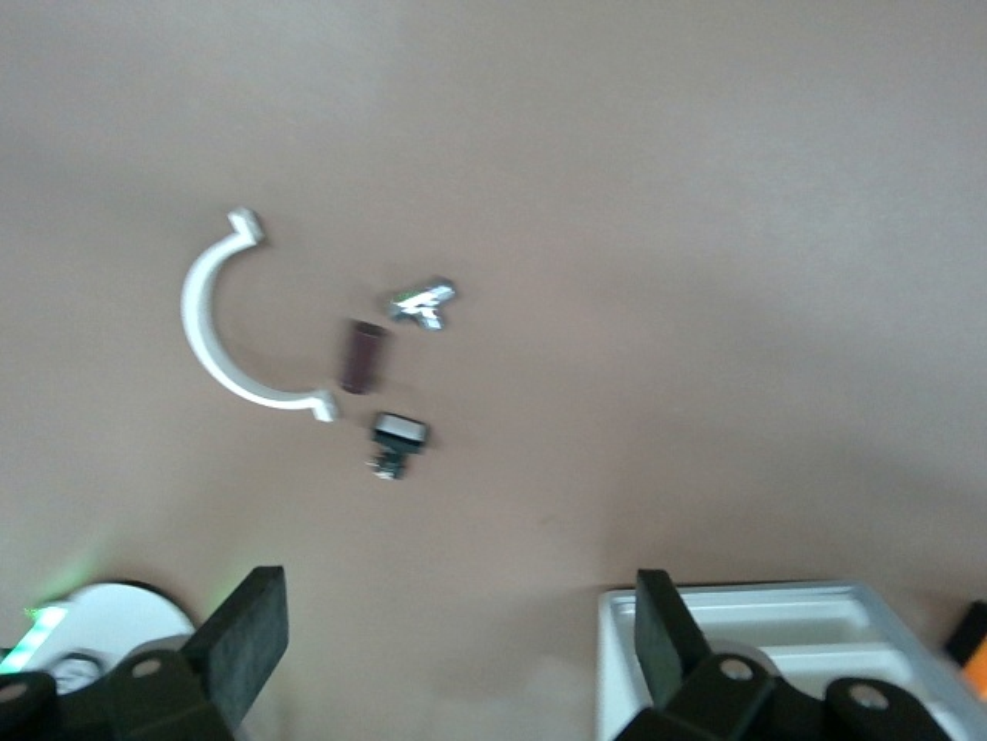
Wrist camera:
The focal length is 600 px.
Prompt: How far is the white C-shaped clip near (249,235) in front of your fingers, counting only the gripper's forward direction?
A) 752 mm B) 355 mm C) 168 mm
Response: B) 355 mm

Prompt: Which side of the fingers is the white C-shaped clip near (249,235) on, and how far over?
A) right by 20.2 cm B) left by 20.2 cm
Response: B) left by 20.2 cm

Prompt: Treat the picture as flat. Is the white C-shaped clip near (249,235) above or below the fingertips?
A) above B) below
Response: A) above

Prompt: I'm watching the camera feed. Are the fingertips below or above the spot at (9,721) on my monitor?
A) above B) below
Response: A) above

